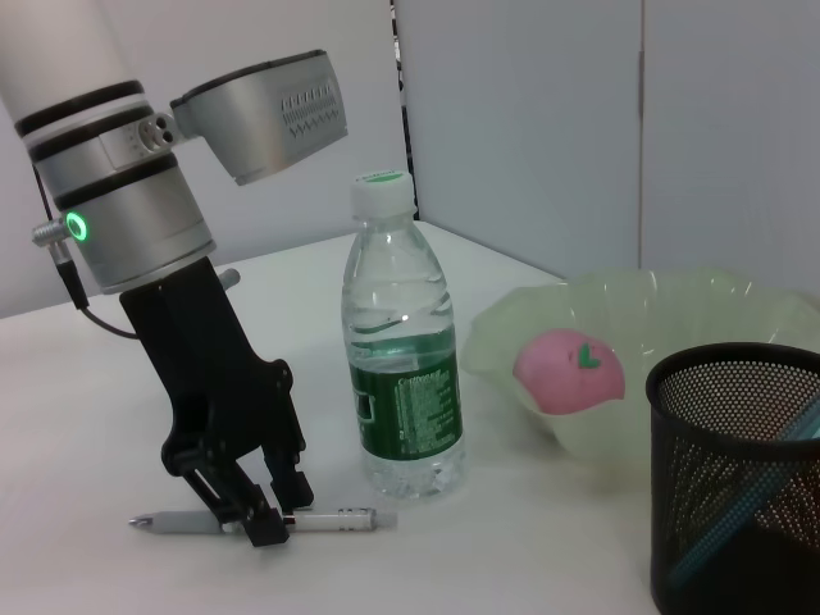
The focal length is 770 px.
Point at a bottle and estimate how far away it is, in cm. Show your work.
Position in the image: (397, 308)
Edges: (378, 174), (421, 496)
Apparent size = √((421 - 378)² + (496 - 174)²) = 325 px
Actual size ≈ 17.9 cm
Depth = focal length × actual size / apparent size = 770 × 17.9 / 325 = 42.4 cm
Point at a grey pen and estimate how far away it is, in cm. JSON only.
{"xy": [346, 519], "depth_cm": 41.5}
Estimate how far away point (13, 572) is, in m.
0.415
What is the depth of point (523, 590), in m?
0.366
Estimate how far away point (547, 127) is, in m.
0.693
